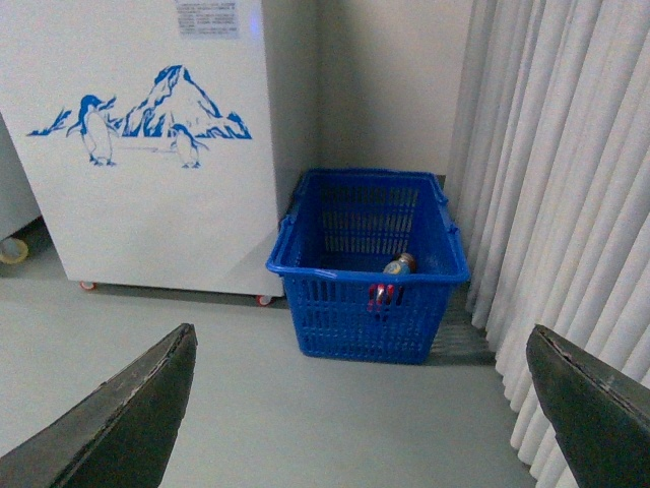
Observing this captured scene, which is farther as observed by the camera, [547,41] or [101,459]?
[547,41]

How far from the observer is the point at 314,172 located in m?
1.014

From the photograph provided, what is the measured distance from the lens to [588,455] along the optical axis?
0.266ft

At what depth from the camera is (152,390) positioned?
0.080 meters

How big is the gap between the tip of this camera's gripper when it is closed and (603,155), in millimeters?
492

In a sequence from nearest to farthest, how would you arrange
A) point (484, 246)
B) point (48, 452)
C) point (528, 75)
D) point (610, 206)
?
point (48, 452), point (610, 206), point (528, 75), point (484, 246)

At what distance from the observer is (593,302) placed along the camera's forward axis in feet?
1.557

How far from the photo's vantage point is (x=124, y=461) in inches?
2.85

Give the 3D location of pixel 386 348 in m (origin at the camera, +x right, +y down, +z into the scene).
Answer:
(0.123, 0.199, 0.812)

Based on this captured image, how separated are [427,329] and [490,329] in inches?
5.62

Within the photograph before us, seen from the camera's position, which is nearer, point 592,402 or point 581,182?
point 592,402

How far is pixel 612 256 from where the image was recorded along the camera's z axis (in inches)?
17.46

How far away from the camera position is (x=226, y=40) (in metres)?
0.654

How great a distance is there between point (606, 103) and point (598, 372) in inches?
19.03

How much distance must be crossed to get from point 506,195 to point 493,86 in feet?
0.748

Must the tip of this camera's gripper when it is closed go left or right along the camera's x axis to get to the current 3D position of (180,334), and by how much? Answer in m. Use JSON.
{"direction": "left", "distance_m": 0.041}

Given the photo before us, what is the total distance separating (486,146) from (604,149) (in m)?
0.392

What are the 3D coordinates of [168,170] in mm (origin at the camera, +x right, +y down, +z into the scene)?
(-305, -153, 783)

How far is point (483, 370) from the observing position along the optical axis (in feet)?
2.691

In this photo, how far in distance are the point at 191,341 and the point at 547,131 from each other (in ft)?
2.020

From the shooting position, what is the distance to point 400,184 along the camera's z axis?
1028 millimetres

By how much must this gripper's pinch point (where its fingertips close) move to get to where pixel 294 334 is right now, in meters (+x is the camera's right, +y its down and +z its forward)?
(-0.077, 0.168, 0.795)

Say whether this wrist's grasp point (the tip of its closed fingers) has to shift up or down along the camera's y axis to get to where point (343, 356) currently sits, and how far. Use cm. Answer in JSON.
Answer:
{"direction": "down", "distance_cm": 19.9}

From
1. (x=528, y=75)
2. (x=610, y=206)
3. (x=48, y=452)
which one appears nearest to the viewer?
(x=48, y=452)

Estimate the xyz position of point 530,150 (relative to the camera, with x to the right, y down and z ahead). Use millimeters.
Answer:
(327, -156, 640)

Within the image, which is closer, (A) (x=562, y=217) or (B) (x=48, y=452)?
(B) (x=48, y=452)

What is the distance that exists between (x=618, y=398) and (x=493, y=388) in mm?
800
